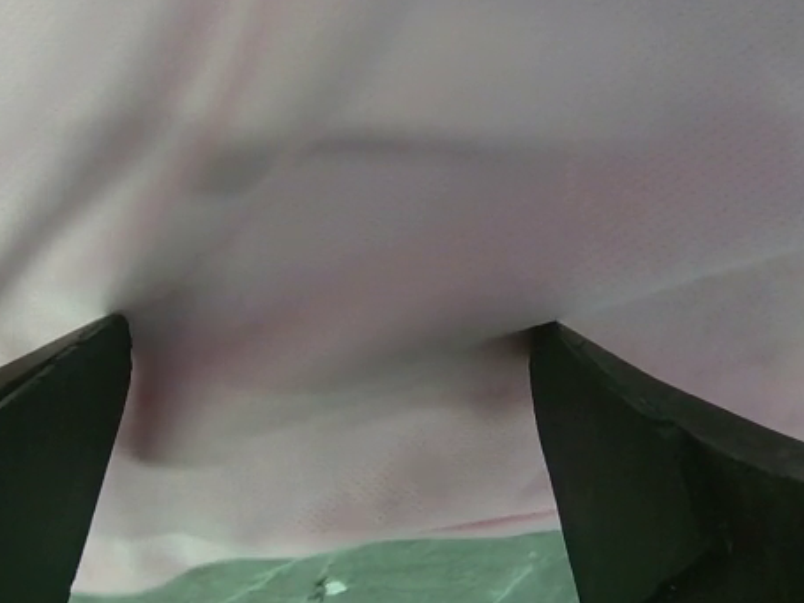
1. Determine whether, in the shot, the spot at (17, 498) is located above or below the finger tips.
below
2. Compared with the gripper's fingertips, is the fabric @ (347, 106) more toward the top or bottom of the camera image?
top
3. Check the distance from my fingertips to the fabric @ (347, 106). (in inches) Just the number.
2.0
